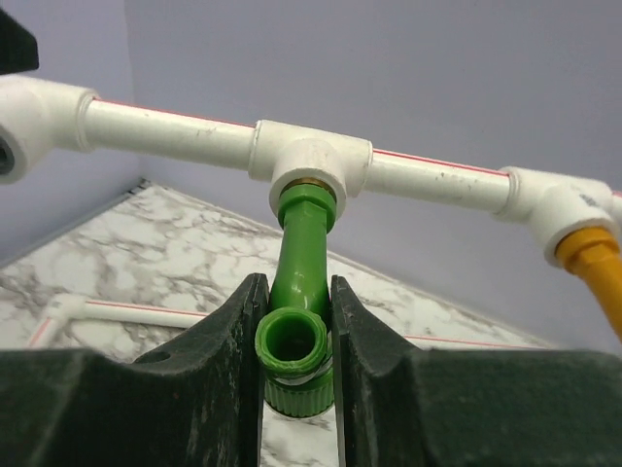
distance from camera to the spot at pixel [483, 332] ... 0.68 meters
viewer distance to the spot at pixel [198, 122] ... 0.20 meters
the spot at pixel [309, 342]–the spot at pixel [198, 122] distance ... 0.14 meters
the spot at pixel [567, 103] distance from viewpoint ... 0.50 meters
distant one of the spot at pixel [215, 196], the spot at pixel [309, 342] ... The spot at pixel [215, 196]
farther target (the spot at pixel [164, 256], the spot at pixel [171, 153]) ... The spot at pixel [164, 256]
